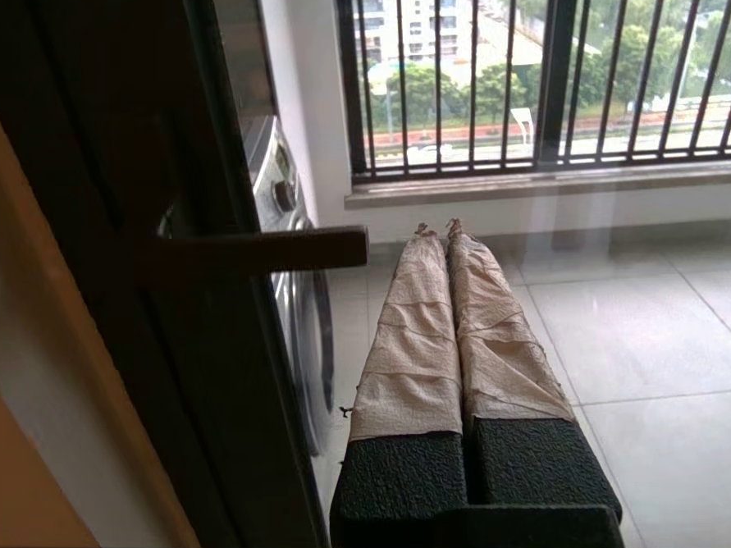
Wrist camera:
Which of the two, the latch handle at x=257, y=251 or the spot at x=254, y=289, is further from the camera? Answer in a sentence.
The spot at x=254, y=289 is the more distant one.
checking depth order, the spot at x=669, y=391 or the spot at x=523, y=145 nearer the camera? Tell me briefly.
Should be the spot at x=669, y=391.
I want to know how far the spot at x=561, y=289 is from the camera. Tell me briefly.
Maybe 6.1 ft.
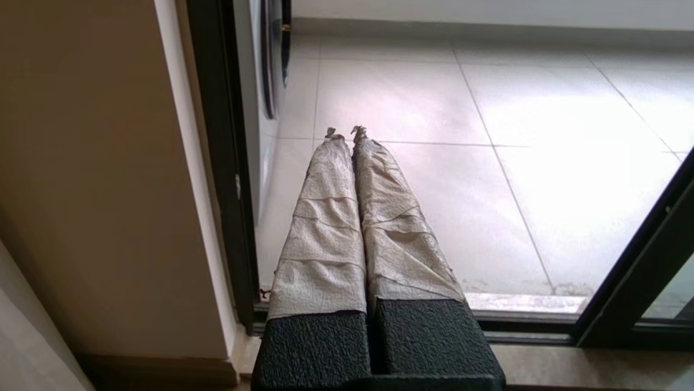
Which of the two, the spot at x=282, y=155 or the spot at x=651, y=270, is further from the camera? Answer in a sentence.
The spot at x=282, y=155 is the more distant one.
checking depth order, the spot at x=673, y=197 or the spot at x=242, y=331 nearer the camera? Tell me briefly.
Should be the spot at x=673, y=197.
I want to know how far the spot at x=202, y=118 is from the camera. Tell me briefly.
Maybe 1.9 ft.
